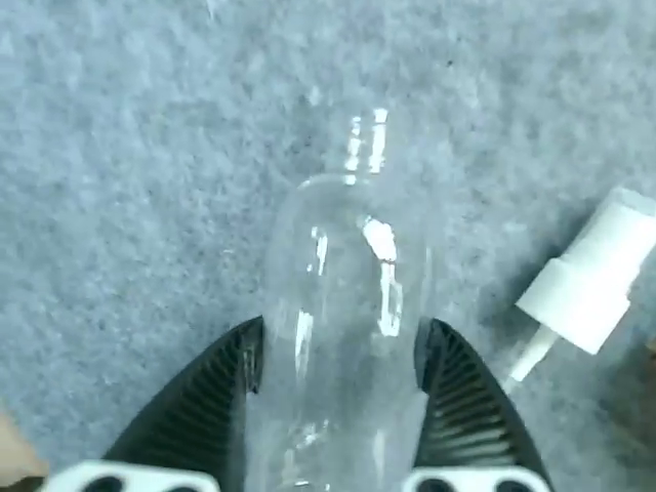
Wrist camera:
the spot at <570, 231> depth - 12.9 cm.
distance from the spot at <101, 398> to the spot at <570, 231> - 14.4 cm.
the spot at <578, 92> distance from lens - 12.4 cm.
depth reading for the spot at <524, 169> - 12.7 cm.
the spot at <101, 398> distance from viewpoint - 13.9 cm.
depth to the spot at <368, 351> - 12.9 cm.
